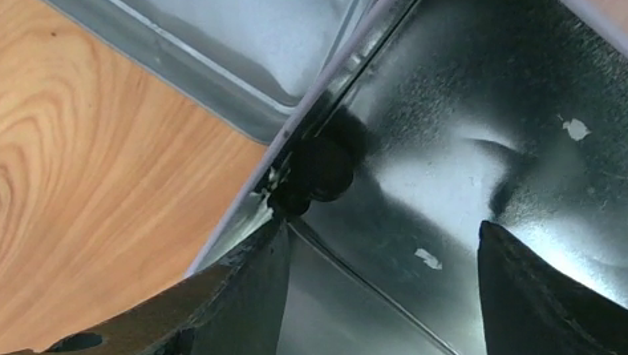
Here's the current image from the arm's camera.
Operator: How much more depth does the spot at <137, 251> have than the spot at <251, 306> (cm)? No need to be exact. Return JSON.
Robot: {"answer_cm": 12}
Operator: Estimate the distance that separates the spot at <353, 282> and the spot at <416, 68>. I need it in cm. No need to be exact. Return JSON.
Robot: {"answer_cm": 8}
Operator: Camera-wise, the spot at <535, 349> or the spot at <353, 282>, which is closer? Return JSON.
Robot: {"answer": "spot at <535, 349>"}
